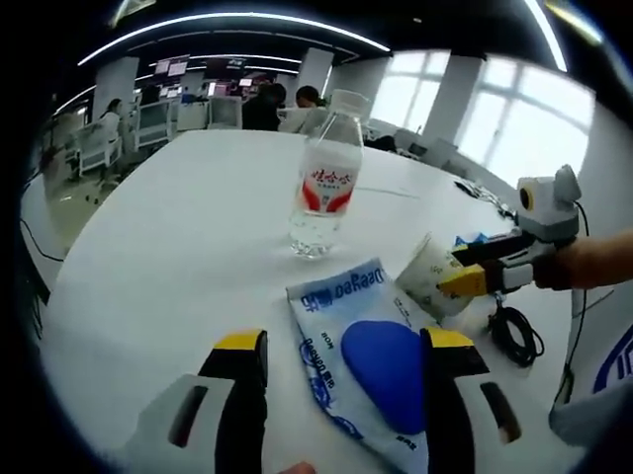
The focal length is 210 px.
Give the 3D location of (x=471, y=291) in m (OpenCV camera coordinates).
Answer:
(0.126, 0.045, 0.165)

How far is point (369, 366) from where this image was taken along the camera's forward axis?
0.459ft

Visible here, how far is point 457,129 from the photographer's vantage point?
7.371ft

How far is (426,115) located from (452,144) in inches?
59.44

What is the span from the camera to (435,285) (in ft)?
0.623

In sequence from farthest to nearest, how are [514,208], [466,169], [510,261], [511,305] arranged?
1. [466,169]
2. [514,208]
3. [511,305]
4. [510,261]

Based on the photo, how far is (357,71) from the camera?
4.114 meters

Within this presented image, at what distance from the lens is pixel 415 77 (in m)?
2.717

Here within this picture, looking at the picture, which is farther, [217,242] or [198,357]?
[217,242]

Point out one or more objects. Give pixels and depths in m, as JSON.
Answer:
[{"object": "blue-white packet", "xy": [361, 360], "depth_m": 0.143}, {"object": "worktop", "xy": [178, 237], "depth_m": 0.200}, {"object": "bottle", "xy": [320, 178], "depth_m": 0.174}]

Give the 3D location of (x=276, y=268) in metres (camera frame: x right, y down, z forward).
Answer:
(-0.064, 0.025, 0.212)

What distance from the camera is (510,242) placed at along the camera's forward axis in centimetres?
18.5

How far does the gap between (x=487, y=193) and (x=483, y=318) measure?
1.476m

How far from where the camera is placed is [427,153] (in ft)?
6.626

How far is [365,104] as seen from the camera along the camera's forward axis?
151 millimetres

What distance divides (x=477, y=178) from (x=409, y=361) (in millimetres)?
2725

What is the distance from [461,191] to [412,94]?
3213 mm

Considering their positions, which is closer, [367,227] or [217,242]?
[217,242]
